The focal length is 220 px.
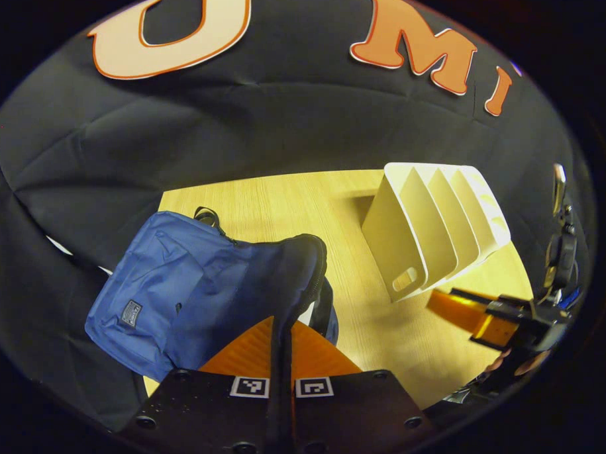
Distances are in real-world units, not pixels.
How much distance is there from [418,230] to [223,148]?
485 millimetres

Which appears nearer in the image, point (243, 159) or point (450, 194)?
point (450, 194)

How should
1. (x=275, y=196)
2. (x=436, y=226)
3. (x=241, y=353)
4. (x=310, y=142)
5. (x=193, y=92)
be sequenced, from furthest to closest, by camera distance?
(x=275, y=196) → (x=310, y=142) → (x=436, y=226) → (x=193, y=92) → (x=241, y=353)

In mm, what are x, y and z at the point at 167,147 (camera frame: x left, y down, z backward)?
(289, -205, -364)

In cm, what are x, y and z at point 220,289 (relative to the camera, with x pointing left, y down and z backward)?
(12.9, 11.2, -30.2)

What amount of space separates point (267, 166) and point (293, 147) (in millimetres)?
92

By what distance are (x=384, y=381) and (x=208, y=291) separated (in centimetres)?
30.2

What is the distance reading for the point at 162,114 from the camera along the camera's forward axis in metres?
0.284

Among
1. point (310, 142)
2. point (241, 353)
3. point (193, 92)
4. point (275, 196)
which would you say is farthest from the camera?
point (275, 196)

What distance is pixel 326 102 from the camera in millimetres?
361

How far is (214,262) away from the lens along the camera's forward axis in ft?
1.077

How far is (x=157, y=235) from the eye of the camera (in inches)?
12.44

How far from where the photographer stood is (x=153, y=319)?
0.235 m

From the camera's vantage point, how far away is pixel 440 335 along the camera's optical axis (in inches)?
13.67

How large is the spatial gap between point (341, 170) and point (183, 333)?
0.618 metres

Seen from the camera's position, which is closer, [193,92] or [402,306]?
[193,92]

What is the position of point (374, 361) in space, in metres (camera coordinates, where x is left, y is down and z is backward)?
(-0.151, 0.291, -0.317)

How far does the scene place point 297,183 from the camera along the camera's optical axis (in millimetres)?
591

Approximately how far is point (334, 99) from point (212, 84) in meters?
0.237

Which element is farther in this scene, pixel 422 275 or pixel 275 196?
pixel 275 196

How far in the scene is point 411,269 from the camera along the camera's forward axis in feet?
1.084

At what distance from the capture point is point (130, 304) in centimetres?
23.1

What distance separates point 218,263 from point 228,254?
26 millimetres
